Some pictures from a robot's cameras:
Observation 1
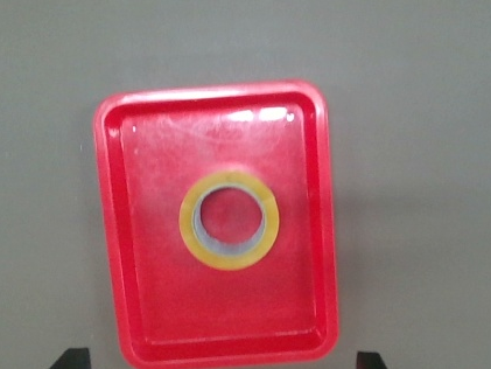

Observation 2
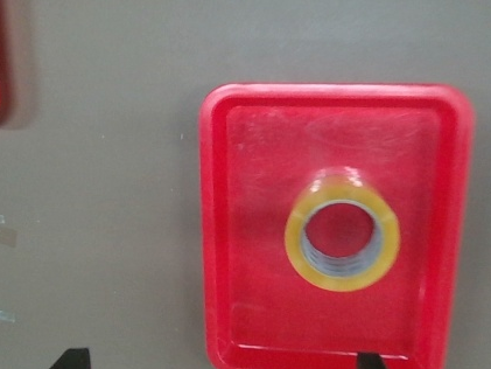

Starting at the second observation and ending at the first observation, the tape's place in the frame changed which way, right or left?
left
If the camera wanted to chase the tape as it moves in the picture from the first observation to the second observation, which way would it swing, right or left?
right
